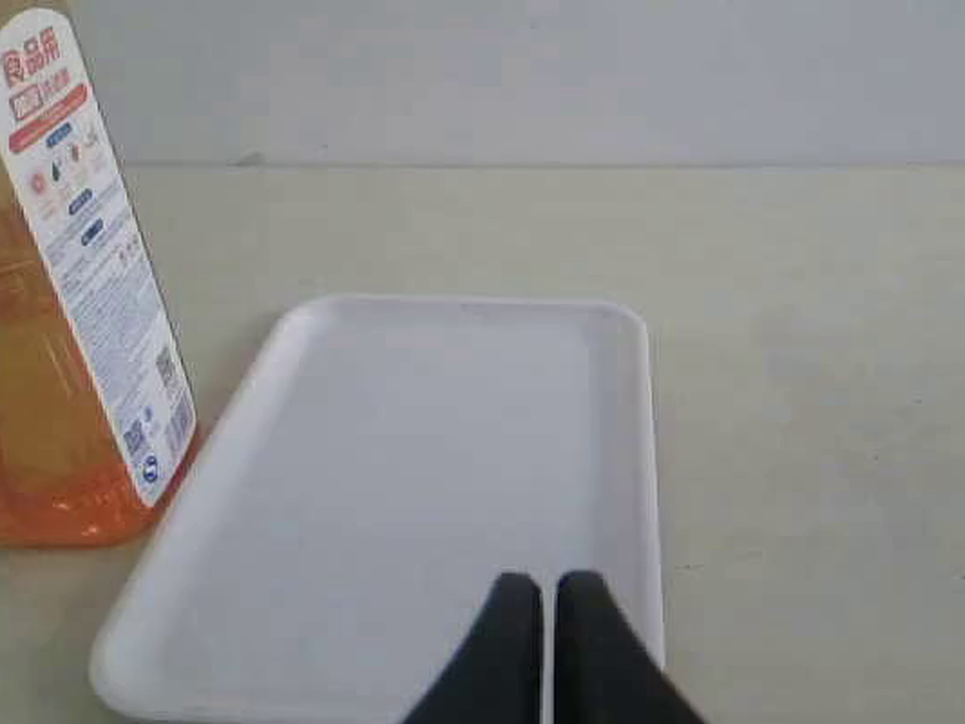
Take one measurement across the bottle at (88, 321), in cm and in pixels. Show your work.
Actual span ≈ 17.5 cm
Edge pixels: (88, 75), (88, 545)
Span in pixels = 545 − 75 = 470 px
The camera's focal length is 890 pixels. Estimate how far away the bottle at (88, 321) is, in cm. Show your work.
Distance from the camera = focal length × actual span ÷ span in pixels = 890 × 17.5 ÷ 470 = 33.1 cm
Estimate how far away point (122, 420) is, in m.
0.340
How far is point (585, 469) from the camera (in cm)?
39.0
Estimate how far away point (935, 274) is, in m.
0.530
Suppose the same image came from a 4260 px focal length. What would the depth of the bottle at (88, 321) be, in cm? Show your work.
Distance from the camera = focal length × actual span ÷ span in pixels = 4260 × 17.5 ÷ 470 = 158.6 cm
